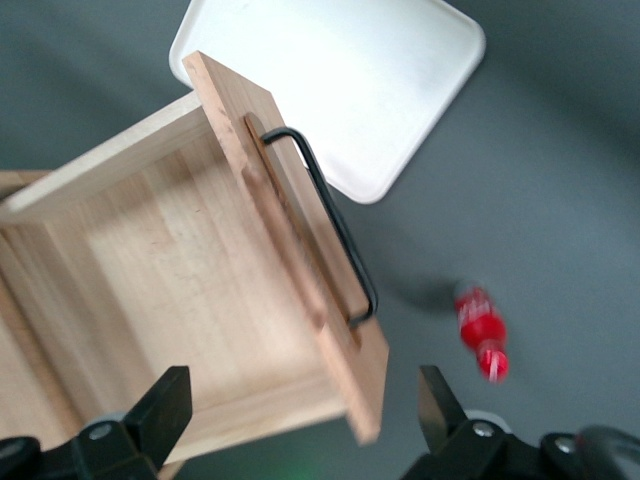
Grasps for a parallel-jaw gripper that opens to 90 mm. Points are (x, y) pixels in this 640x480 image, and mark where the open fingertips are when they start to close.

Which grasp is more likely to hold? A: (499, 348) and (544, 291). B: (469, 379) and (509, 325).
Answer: B

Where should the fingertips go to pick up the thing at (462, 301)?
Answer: [[454, 345], [525, 348]]

